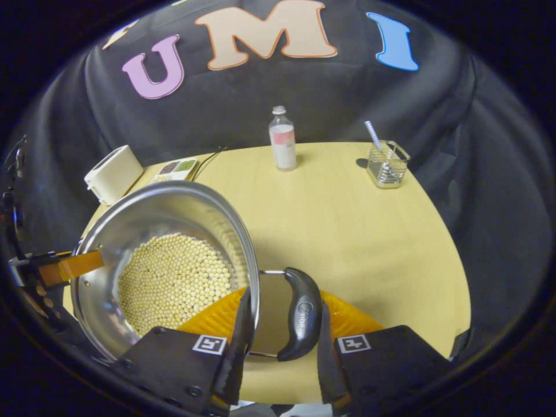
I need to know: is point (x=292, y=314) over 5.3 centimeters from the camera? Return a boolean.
True
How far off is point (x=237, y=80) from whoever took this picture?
Depth: 42.4 centimeters.
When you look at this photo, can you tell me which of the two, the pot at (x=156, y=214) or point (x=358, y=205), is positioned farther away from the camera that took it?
Point (x=358, y=205) is further away.
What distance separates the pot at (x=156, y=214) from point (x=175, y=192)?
I'd say 5.6 centimeters.
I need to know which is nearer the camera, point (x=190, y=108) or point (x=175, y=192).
Point (x=175, y=192) is nearer.
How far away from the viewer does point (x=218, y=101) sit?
That's 48.6 centimeters.
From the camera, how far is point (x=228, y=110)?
Close to 51.9 centimeters.
